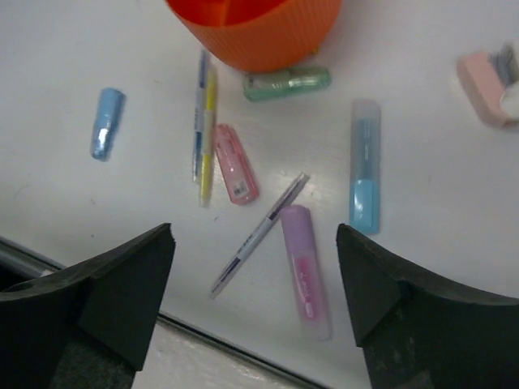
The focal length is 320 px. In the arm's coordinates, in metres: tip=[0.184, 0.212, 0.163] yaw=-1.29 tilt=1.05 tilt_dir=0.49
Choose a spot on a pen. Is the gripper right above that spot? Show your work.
Pen: at (298, 184)
Spot straight below the gripper: (316, 235)
Offset right in the picture: about -0.017 m
Offset up in the picture: about 0.047 m
Picture right, in the arm's axes = (cos(yaw), sin(yaw)) = (cos(-1.29), sin(-1.29)) = (0.277, -0.961)
Picture up, in the arm's axes = (-sin(yaw), cos(yaw)) = (0.961, 0.277)
Move = offset right * picture right + offset up * picture up = -0.017 * (0.277, -0.961) + 0.047 * (0.961, 0.277) = (0.040, 0.029) m
Goal = tip + move = (0.184, 0.212) + (0.040, 0.029) = (0.224, 0.241) m
Distance to move = sqrt(0.040^2 + 0.029^2) = 0.049 m
Lined up (within 0.02 m)? 0.049 >= 0.02, so no
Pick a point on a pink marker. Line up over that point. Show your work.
Pink marker: at (296, 220)
Spot straight below the gripper: (316, 235)
Offset right in the picture: about -0.015 m
Offset up in the picture: about 0.013 m
Picture right, in the arm's axes = (cos(yaw), sin(yaw)) = (cos(-1.29), sin(-1.29)) = (0.277, -0.961)
Picture up, in the arm's axes = (-sin(yaw), cos(yaw)) = (0.961, 0.277)
Move = offset right * picture right + offset up * picture up = -0.015 * (0.277, -0.961) + 0.013 * (0.961, 0.277) = (0.008, 0.018) m
Goal = tip + move = (0.184, 0.212) + (0.008, 0.018) = (0.192, 0.230) m
Distance to move = sqrt(0.008^2 + 0.018^2) = 0.01970 m
Lined up to begin with (within 0.02 m)? 0.01970 < 0.02, so yes
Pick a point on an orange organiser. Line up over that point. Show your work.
Orange organiser: at (255, 36)
Spot straight below the gripper: (316, 235)
Offset right in the picture: about -0.029 m
Offset up in the picture: about 0.150 m
Picture right, in the arm's axes = (cos(yaw), sin(yaw)) = (cos(-1.29), sin(-1.29)) = (0.277, -0.961)
Picture up, in the arm's axes = (-sin(yaw), cos(yaw)) = (0.961, 0.277)
Move = offset right * picture right + offset up * picture up = -0.029 * (0.277, -0.961) + 0.150 * (0.961, 0.277) = (0.136, 0.069) m
Goal = tip + move = (0.184, 0.212) + (0.136, 0.069) = (0.320, 0.281) m
Distance to move = sqrt(0.136^2 + 0.069^2) = 0.153 m
Lined up to begin with (within 0.02 m)? 0.153 >= 0.02, so no
